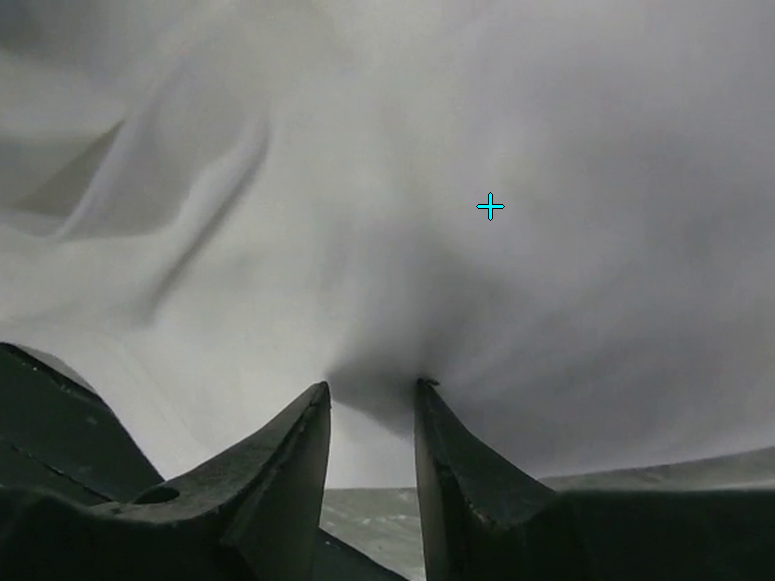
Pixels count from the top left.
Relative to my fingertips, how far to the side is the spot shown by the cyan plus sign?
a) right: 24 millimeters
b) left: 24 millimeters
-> a)
